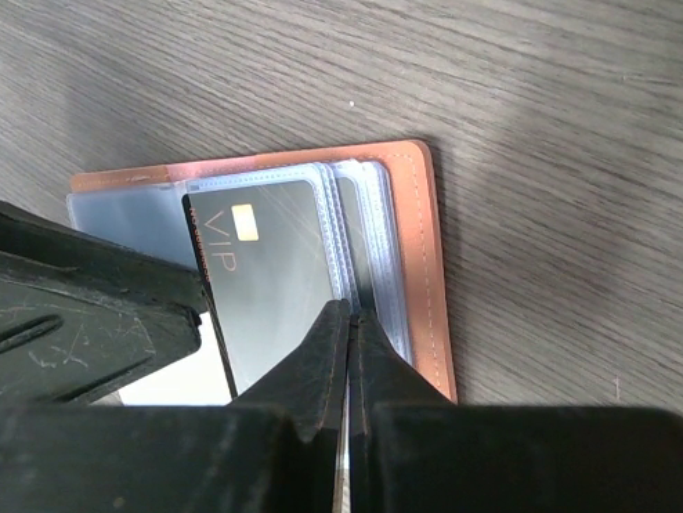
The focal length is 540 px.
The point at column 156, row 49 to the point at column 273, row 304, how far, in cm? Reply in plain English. The distance separating the point at column 156, row 49 and the point at column 273, row 304 is roughly 9.4 cm.
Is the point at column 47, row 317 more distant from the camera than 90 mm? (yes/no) Yes.
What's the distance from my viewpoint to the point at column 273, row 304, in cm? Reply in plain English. The point at column 273, row 304 has a depth from the camera of 16.5 cm.
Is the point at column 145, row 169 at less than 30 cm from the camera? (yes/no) Yes.
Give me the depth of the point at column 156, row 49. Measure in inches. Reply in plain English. The range from the camera to the point at column 156, row 49 is 7.1 in.
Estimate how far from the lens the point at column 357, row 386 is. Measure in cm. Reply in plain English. From the lens, the point at column 357, row 386 is about 9.0 cm away.
